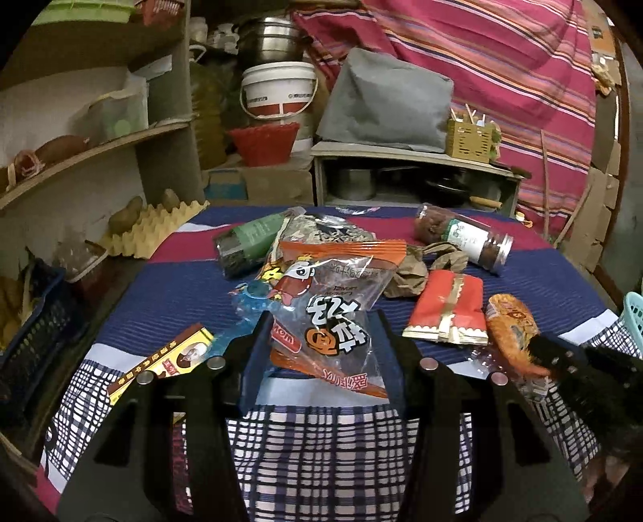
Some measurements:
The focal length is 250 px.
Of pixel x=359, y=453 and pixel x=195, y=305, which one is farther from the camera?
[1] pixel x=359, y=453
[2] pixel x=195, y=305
2
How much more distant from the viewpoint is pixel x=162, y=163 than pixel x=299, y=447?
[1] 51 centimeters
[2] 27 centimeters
1
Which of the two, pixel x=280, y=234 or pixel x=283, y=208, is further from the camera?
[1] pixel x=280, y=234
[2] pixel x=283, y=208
2
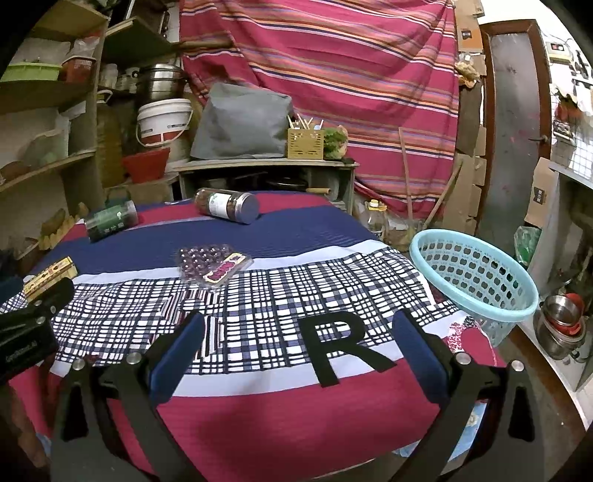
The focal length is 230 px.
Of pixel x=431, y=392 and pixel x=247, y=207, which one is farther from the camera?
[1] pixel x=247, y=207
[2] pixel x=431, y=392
1
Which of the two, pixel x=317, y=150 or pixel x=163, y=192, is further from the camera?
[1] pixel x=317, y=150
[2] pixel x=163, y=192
1
